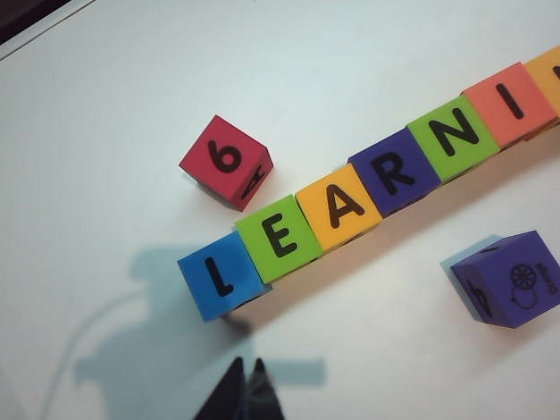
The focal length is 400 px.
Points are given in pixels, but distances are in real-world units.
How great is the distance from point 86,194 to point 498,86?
0.355m

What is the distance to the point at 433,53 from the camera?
1.191 ft

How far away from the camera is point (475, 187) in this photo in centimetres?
34.0

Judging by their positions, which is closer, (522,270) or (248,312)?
(522,270)

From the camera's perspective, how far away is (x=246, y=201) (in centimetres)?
34.8

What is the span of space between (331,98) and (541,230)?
0.679 feet

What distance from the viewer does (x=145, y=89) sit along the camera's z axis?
1.270ft

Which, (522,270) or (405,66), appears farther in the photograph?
(405,66)

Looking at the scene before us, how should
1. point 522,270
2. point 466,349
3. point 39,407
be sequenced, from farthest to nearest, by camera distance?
point 39,407
point 466,349
point 522,270

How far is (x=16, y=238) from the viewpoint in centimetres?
37.5

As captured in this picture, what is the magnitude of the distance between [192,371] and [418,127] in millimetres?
265

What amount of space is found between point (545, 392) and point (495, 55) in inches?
11.09

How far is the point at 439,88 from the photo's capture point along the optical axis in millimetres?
357

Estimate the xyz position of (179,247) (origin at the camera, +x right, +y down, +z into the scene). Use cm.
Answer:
(-8.8, 3.3, 35.8)

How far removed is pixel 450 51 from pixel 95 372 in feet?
1.365

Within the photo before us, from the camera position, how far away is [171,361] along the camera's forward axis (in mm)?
342

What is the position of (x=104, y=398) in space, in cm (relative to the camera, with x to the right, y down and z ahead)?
(-14.6, 15.7, 34.2)

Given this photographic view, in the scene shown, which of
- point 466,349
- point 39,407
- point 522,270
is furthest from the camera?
point 39,407

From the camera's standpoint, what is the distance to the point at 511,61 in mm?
354

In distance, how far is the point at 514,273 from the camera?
27.8 centimetres

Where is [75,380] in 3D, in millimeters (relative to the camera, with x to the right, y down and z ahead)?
(-173, 144, 348)

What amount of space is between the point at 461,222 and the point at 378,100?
0.128m

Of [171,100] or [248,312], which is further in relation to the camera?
[171,100]
